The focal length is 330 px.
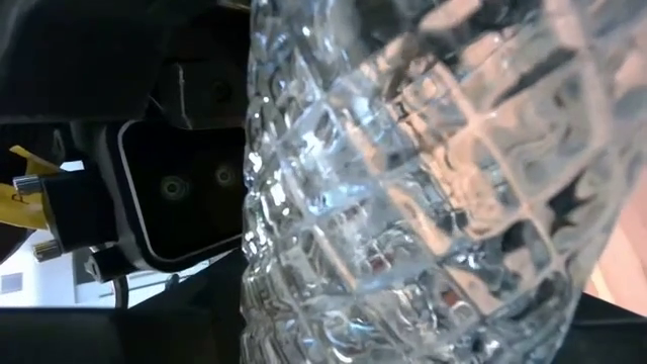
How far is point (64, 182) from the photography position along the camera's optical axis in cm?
9.4

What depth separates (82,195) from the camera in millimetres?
94

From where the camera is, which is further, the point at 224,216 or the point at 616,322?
the point at 224,216

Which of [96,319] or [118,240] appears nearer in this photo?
[96,319]

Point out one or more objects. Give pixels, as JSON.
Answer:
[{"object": "clear cut-glass vase", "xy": [425, 192]}]

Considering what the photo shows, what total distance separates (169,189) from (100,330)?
2.70 inches

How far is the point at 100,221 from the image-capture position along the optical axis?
9.5cm

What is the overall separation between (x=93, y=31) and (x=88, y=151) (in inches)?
2.43

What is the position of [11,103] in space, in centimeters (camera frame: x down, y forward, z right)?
(-1.2, 4.6, -4.4)

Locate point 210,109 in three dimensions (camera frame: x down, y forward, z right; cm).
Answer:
(-1.9, 8.3, -2.9)

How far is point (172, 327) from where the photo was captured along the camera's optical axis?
46mm

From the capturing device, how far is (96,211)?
0.095m

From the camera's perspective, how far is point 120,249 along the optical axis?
0.098 m

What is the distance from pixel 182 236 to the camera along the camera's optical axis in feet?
0.326

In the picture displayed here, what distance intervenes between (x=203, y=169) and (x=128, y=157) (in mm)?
21

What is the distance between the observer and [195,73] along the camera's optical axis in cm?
8.1

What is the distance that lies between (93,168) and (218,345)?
0.068m
